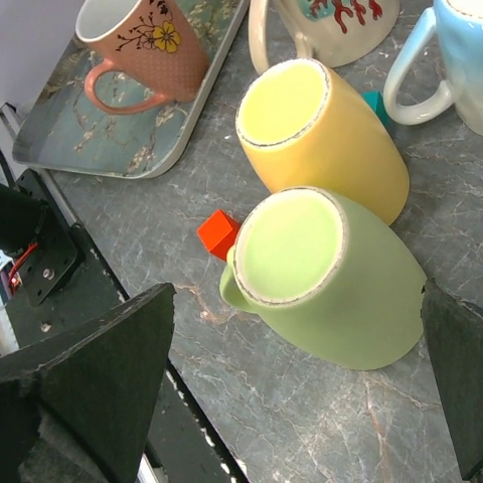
Input: In this frame, does nudging the green mug seen at x=323, y=272 right put more distance between it and the gripper? Yes or no?
Output: Yes.
Input: Is 20 cm forward too short, in the sense that the gripper's fingertips would stop short of the yellow mug seen at x=314, y=138? Yes or no?
Output: No.
Input: hey, quick one: if someone slid the cream mug seen at x=337, y=29 over to the green mug seen at x=323, y=272, would it be getting closer to the camera or farther from it?
Output: Closer.
Input: Which side should the cream mug seen at x=337, y=29 be moved toward, right or left in this photo, to come in line with the gripper?
Output: Left.
Input: Ignoring horizontal offset, is the yellow mug seen at x=314, y=138 down or up from the cream mug seen at x=337, y=29 in the frame?
Output: Down.
